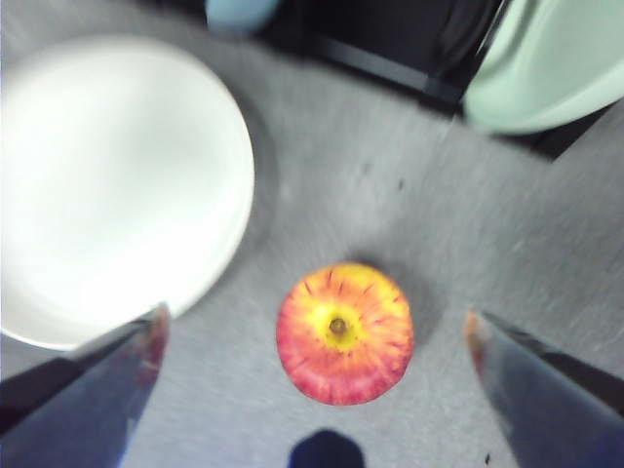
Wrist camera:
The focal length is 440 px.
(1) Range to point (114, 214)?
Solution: Somewhere near 29.1 cm.
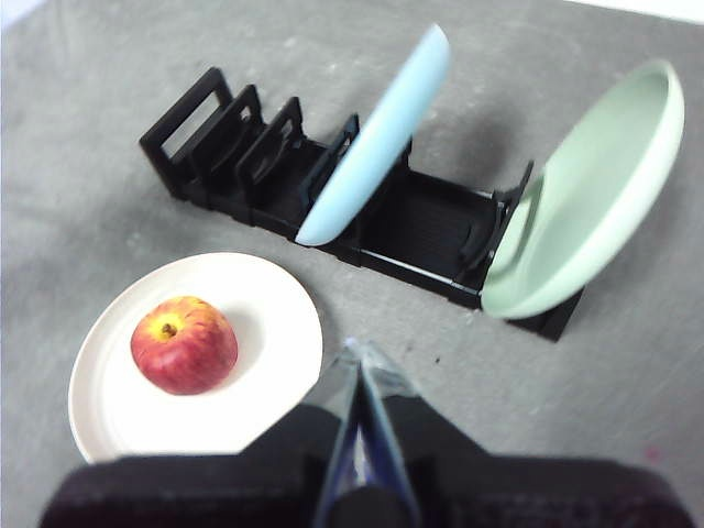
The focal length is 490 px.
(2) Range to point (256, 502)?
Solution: Somewhere near 5.2 cm.
